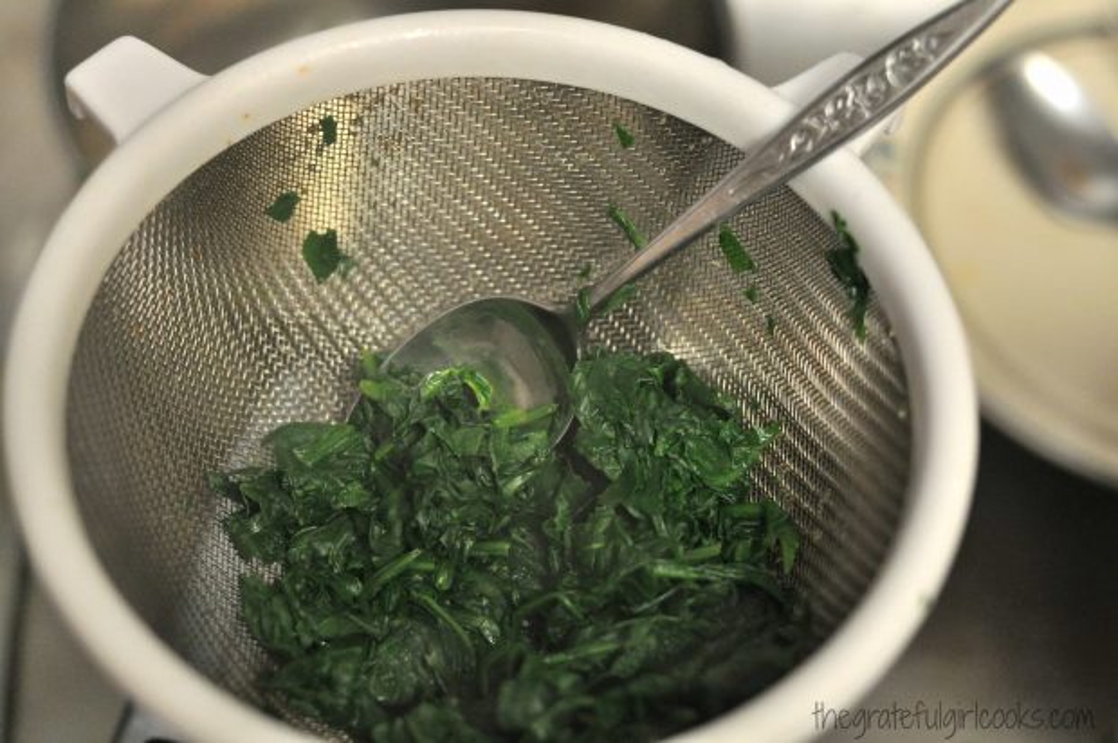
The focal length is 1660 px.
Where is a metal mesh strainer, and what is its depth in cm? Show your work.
Location: (437, 251)
Opposite edges: (76, 352), (877, 309)
Size in the image = sqrt((877 - 76)^2 + (352 - 309)^2) = 802 px
Actual size: about 14.5 cm
Depth = focal length * actual size / size in the image = 1660 * 14.5 / 802 = 30.0 cm
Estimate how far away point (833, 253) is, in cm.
28.2
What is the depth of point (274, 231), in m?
0.31
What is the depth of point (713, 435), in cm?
30.4
